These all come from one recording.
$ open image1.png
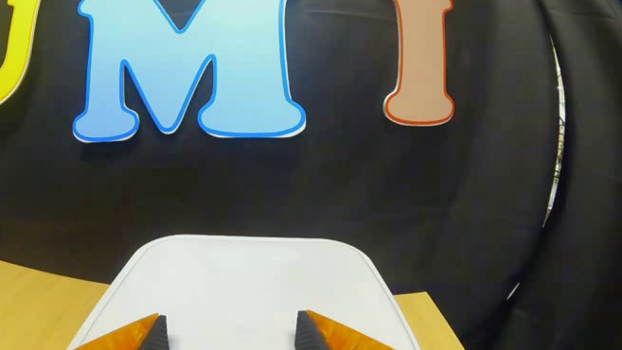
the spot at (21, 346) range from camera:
24.7 cm
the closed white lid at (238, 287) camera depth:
19.5 cm
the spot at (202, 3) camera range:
34.5 cm
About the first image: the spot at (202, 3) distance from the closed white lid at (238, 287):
40.8 cm
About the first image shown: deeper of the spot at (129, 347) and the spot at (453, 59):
the spot at (453, 59)
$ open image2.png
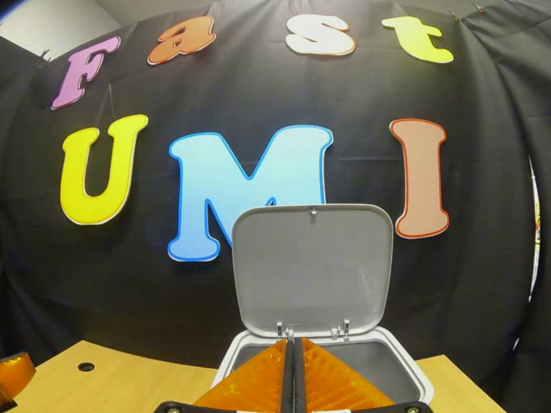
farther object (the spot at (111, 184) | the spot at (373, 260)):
the spot at (111, 184)
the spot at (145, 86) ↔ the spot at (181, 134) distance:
23.7 cm
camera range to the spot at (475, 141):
49.4 cm
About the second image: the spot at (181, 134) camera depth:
53.9 cm
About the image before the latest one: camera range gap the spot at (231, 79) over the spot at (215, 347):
24.6 cm
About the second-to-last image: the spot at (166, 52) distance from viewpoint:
35.1 cm
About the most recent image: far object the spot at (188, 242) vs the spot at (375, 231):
the spot at (188, 242)
